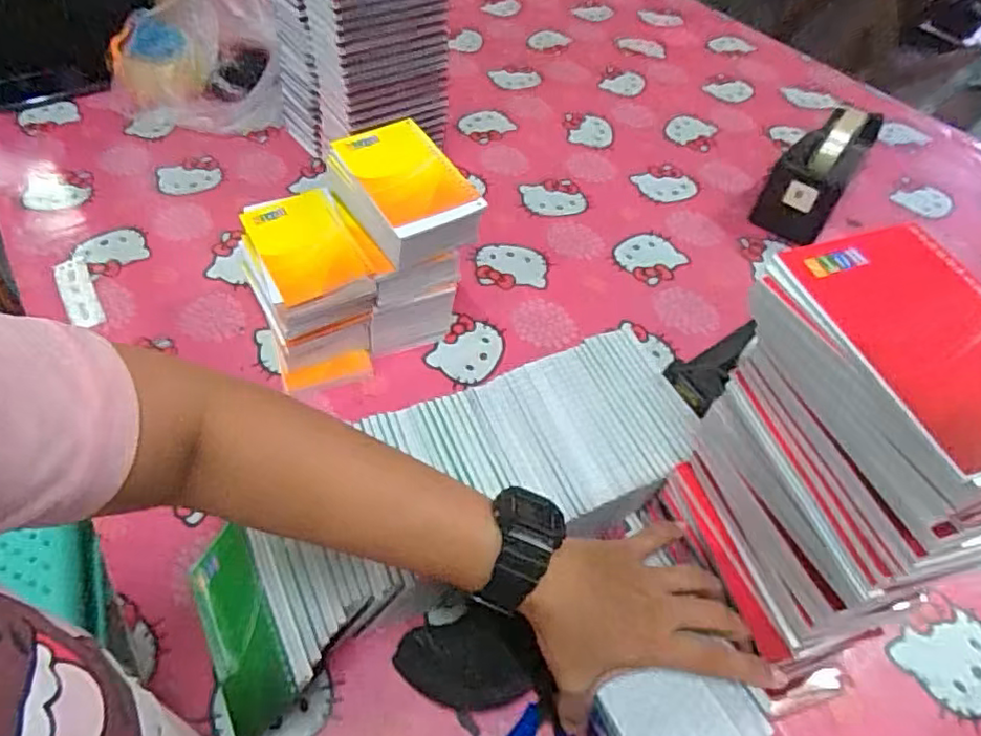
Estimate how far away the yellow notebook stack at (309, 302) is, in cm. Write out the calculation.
Opposite edges: (291, 195), (343, 381)
Physical size ≈ 17.8 cm
Size in pixels = √((343 - 291)² + (381 - 195)²) = 193 px
Focal length ≈ 660 px
Depth = focal length × physical size / size in pixels = 660 × 17.8 / 193 = 60.9 cm
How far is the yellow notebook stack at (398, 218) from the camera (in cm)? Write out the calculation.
Opposite edges: (382, 126), (439, 339)
Physical size ≈ 20.5 cm
Size in pixels = √((439 - 382)² + (339 - 126)²) = 220 px
Depth = focal length × physical size / size in pixels = 660 × 20.5 / 220 = 61.5 cm
